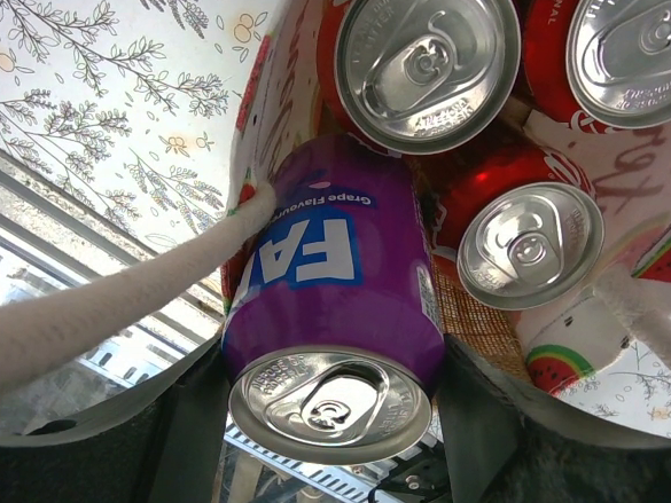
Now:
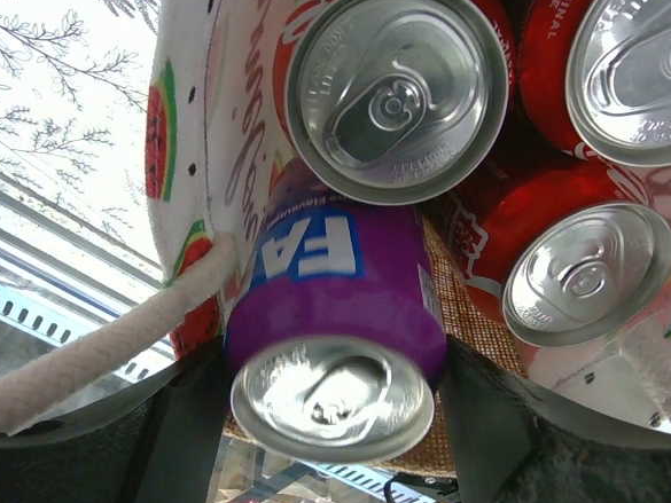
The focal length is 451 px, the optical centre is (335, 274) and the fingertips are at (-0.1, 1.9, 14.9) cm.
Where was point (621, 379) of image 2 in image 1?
[595, 316]
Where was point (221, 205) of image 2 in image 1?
[258, 163]
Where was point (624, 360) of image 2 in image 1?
[597, 298]
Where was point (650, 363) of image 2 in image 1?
[619, 294]
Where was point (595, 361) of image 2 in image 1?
[573, 306]
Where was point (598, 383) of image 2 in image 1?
[575, 324]
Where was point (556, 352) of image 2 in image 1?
[538, 305]
